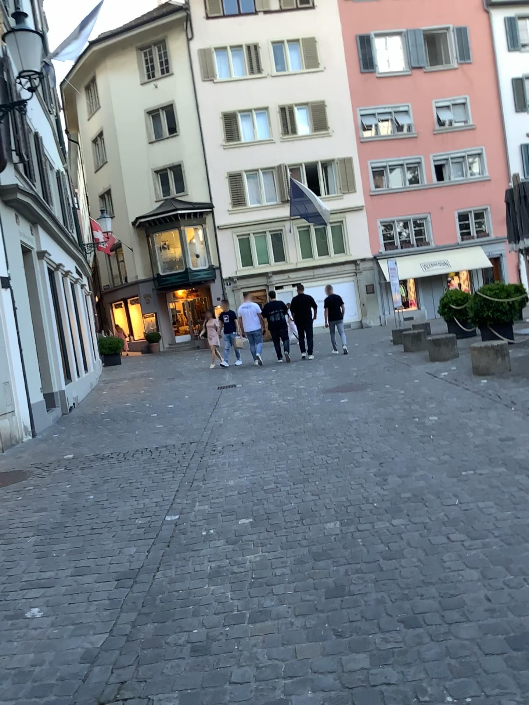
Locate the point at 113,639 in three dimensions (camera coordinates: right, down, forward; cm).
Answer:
(-64, 125, 250)

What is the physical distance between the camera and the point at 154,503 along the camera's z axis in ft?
14.0

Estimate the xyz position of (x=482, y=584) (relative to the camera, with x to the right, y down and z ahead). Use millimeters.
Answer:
(915, 1000, 2457)

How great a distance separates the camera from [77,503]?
445 centimetres

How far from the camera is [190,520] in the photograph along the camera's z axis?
12.5 ft

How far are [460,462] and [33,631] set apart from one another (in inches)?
113

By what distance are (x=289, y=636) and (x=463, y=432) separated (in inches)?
117

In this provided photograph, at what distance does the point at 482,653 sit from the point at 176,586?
1.47m

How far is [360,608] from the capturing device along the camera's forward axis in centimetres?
240

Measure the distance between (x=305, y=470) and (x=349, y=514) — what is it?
1.06 m

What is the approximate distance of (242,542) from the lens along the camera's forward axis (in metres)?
3.31

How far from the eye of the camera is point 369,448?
4.78 meters

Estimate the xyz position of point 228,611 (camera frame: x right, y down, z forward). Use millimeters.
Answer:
(-150, 1161, 2559)

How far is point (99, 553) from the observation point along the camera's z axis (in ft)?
11.3

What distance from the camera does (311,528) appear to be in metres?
3.35

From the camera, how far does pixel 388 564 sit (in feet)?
9.01
